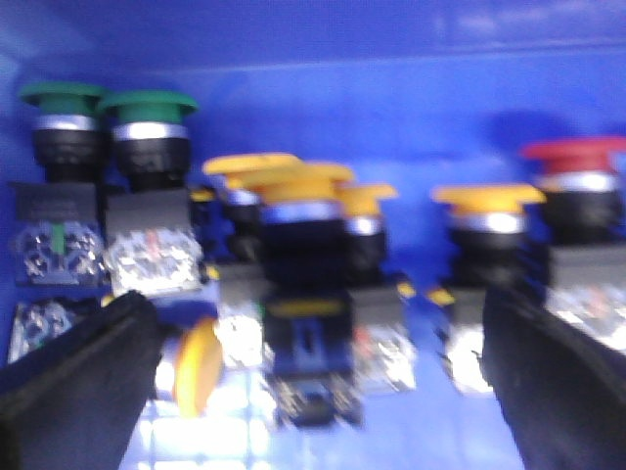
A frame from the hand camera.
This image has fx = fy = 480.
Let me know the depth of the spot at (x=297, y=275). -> Roughly 14.8cm.
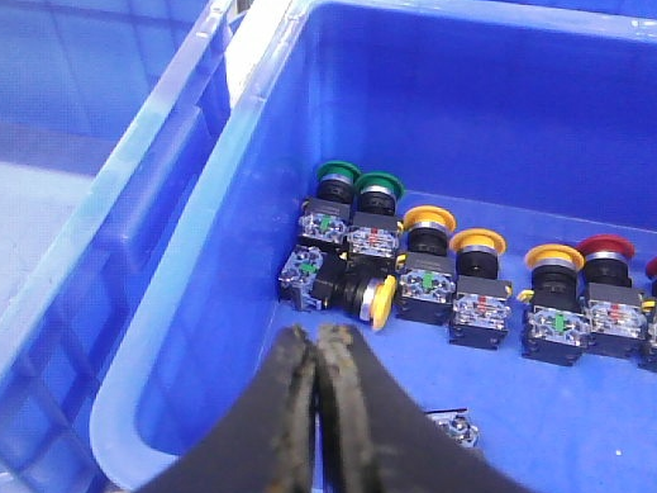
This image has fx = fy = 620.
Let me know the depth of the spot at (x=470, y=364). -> Roughly 41.5cm.
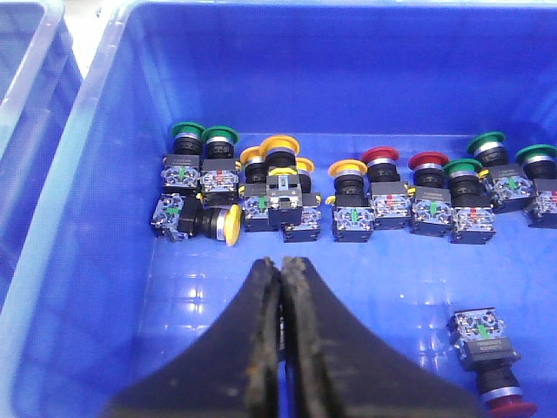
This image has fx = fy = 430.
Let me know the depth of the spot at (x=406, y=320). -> Roughly 36.8cm.
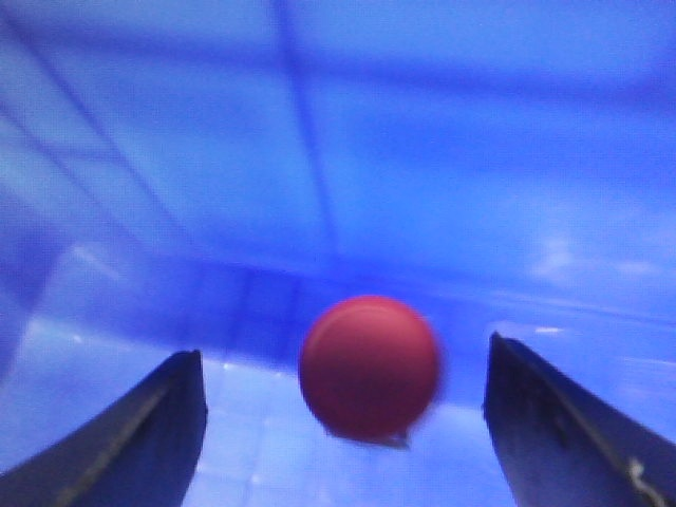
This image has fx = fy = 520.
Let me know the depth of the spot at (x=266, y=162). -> Roughly 15.7cm.
